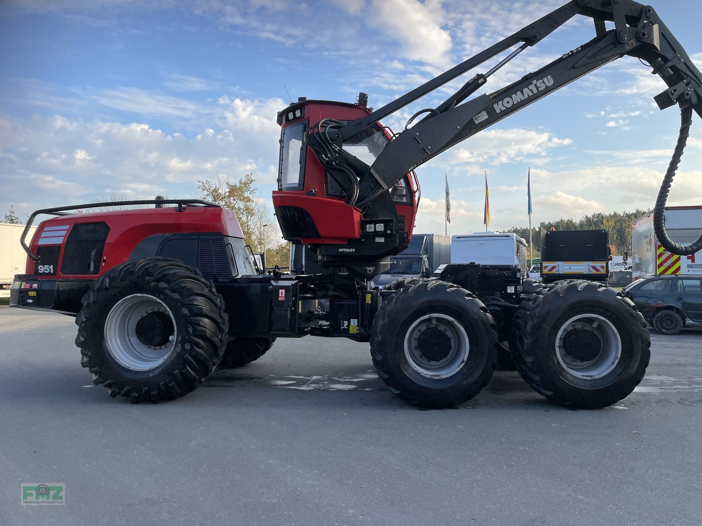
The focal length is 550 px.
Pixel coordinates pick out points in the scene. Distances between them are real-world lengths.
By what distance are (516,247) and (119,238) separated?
648 inches

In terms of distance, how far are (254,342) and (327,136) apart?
11.9 ft

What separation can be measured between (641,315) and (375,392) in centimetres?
337

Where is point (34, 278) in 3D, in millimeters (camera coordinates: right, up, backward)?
(-4451, -225, -7676)

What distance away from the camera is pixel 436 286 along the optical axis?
6418 millimetres

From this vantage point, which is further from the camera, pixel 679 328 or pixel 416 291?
pixel 679 328

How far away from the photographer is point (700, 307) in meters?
14.1

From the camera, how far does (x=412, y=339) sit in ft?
21.3

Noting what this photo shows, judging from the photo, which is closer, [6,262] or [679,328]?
[679,328]

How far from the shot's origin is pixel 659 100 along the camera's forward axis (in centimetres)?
727

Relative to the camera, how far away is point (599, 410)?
621 cm

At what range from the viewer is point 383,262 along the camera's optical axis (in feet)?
26.3

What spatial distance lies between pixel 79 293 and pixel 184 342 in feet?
7.06

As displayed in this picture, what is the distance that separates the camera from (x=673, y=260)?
16.6 metres

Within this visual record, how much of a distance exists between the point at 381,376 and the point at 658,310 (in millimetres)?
11255

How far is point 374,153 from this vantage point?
24.9 feet

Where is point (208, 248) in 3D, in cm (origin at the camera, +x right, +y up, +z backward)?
(-195, 20, -744)

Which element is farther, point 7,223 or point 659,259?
point 7,223

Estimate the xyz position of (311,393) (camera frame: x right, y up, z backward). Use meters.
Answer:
(-0.52, -1.71, -7.16)

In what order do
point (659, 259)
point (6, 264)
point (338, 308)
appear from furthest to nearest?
point (6, 264)
point (659, 259)
point (338, 308)

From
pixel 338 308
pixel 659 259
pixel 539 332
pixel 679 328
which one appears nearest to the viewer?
pixel 539 332

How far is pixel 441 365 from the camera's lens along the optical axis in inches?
254

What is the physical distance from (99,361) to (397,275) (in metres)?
12.5
